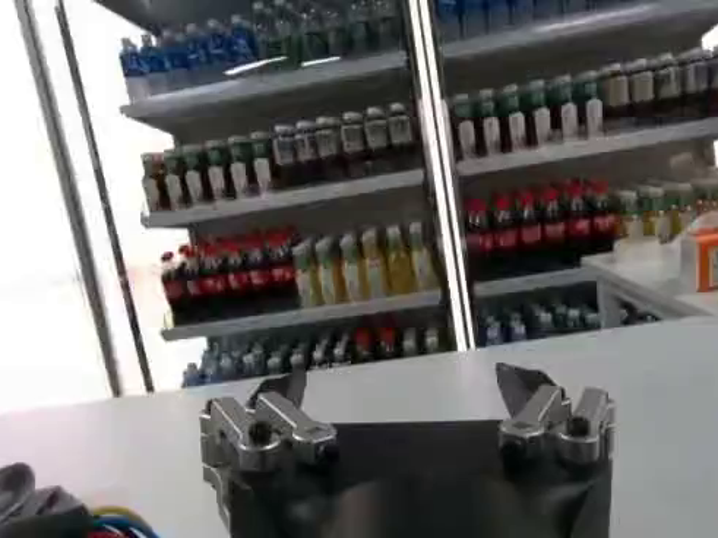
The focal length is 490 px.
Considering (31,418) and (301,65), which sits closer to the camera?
(31,418)

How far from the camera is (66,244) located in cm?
231.4

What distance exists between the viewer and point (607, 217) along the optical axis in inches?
53.27

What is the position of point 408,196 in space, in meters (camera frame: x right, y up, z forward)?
(0.185, 0.264, 1.774)

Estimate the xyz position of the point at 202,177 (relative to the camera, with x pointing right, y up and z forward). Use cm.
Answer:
(-48.3, 28.3, 154.3)

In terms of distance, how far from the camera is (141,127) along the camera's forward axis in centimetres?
216.4

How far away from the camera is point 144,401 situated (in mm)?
725

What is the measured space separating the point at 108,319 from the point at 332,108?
4.785 ft

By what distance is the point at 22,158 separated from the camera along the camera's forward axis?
7.476 ft

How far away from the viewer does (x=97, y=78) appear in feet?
7.05

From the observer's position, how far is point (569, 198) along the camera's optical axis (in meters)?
1.39

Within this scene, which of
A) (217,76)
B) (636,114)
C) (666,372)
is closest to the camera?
(666,372)

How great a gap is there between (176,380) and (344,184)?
4.693 feet

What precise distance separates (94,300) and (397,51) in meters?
1.76

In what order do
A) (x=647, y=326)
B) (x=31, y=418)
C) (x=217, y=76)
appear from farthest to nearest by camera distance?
1. (x=217, y=76)
2. (x=31, y=418)
3. (x=647, y=326)

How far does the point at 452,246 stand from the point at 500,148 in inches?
14.28

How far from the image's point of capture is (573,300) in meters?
1.53

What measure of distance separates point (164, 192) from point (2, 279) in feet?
4.54

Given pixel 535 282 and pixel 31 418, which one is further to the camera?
pixel 535 282

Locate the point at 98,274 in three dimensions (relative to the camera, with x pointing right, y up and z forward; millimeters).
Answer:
(-1189, -24, 2292)

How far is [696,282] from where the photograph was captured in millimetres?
769

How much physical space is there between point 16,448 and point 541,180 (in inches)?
60.16

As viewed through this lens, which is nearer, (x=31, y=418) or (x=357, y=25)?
(x=31, y=418)
